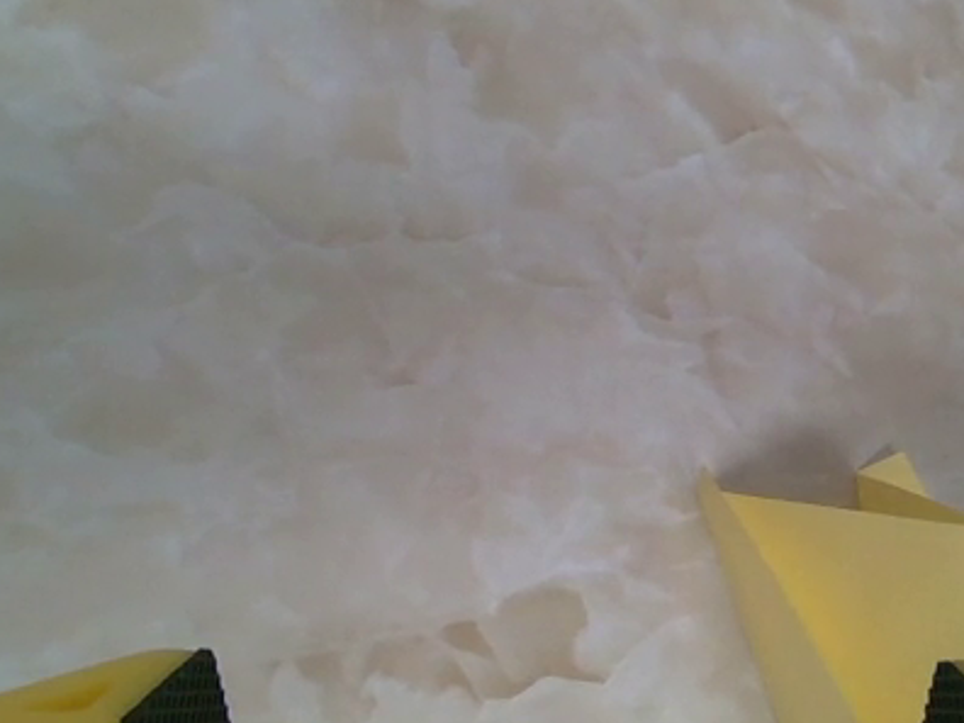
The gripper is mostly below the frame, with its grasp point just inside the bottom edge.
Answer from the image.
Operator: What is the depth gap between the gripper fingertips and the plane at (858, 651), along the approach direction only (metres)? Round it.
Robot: 0.13 m.
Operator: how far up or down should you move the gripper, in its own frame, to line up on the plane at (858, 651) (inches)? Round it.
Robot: Down: 4 in.
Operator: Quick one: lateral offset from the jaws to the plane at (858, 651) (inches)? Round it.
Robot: Right: 3 in.
